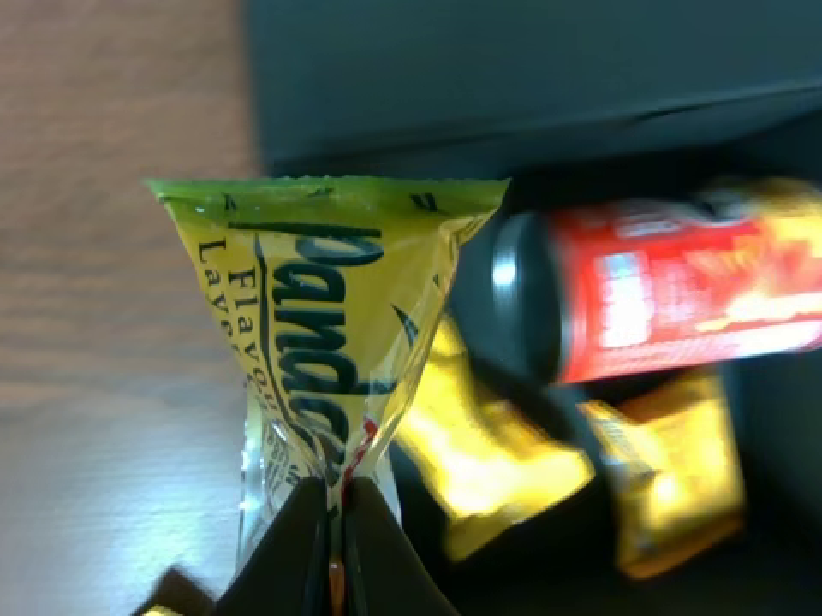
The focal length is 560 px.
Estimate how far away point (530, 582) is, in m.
0.23
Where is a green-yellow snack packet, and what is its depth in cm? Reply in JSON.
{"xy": [322, 254], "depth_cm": 7.9}
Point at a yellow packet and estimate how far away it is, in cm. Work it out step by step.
Location: (665, 435)
Edge pixels: (650, 394), (689, 557)
Apparent size = √((689 - 650)² + (557 - 394)²) = 168 px
Real size ≈ 6.5 cm
Distance = focal length · real size / apparent size = 560 · 6.5 / 168 = 21.7 cm
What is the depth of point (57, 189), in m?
0.24
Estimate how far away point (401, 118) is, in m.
0.17
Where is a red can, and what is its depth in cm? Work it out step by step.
Location: (646, 284)
Edge pixels: (672, 202), (694, 363)
Apparent size = √((694 - 672)² + (363 - 202)²) = 162 px
Real size ≈ 5.3 cm
Distance = focal length · real size / apparent size = 560 · 5.3 / 162 = 18.3 cm
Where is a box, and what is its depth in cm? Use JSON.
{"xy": [620, 96], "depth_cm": 16.9}
